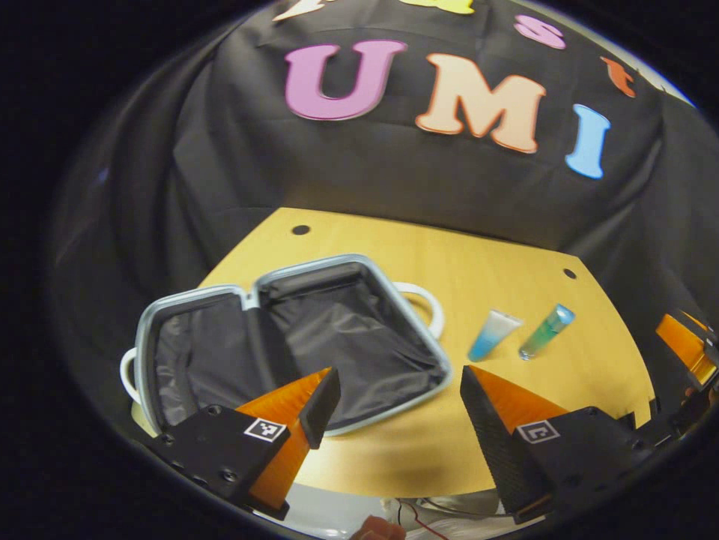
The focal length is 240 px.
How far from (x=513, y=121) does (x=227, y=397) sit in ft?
2.735

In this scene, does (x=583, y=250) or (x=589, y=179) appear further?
(x=583, y=250)

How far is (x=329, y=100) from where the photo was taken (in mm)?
466

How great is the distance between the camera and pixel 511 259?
59.3 centimetres

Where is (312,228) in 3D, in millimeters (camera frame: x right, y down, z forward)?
(-138, -135, 674)

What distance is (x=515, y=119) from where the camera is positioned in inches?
15.41

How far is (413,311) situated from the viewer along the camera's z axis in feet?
1.113

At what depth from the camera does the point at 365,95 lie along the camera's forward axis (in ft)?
1.448

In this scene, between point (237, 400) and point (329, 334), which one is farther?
point (329, 334)

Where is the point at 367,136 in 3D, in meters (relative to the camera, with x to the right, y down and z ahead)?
(0.004, -0.388, 0.531)

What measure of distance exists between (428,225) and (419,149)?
0.868 ft

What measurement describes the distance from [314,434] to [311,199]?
28.64 inches

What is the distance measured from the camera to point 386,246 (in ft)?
2.012

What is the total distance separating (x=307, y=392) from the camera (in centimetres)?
11.1

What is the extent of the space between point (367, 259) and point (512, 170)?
0.483 m

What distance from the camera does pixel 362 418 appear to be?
0.841 ft

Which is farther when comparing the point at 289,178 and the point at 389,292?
the point at 289,178
